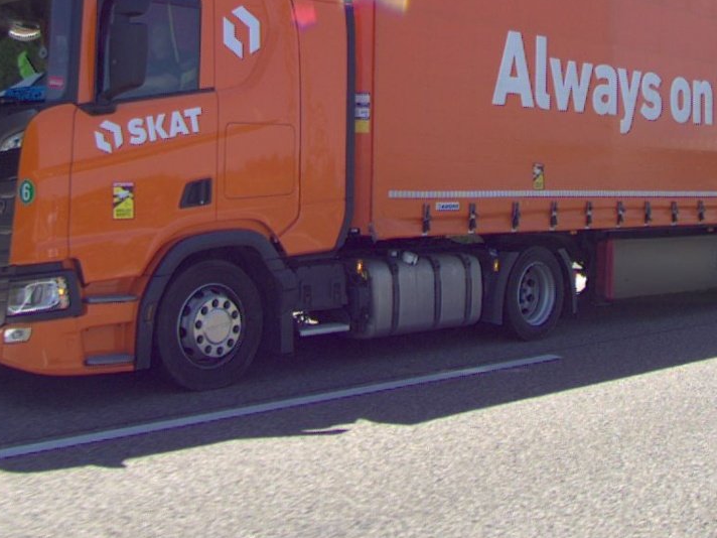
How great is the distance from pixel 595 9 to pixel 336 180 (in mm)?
3802

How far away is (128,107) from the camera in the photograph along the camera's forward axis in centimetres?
662

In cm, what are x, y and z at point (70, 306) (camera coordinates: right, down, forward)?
(-202, 25, 693)

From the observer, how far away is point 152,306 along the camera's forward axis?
22.4 ft

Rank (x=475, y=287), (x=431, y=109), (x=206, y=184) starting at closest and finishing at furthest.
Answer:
(x=206, y=184) < (x=431, y=109) < (x=475, y=287)

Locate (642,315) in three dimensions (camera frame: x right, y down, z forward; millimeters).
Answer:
(3101, 474, 11228)

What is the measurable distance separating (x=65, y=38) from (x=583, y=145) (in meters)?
5.18

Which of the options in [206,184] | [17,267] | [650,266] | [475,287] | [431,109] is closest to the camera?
[206,184]

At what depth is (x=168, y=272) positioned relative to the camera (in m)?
7.02

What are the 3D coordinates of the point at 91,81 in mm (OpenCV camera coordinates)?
(-1928, -1293, 7012)

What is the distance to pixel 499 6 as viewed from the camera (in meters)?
8.94

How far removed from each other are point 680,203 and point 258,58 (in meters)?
6.00

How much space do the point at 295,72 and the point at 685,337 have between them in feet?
15.3

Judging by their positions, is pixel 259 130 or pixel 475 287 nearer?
pixel 259 130

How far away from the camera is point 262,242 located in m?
8.06

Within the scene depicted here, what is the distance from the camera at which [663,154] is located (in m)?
11.0

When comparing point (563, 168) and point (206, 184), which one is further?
point (563, 168)

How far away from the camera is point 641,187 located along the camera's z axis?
10732mm

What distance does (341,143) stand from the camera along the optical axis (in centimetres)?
785

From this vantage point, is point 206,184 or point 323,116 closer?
point 206,184

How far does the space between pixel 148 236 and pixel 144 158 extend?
51cm

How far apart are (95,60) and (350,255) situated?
2538mm

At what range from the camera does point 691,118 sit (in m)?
11.5
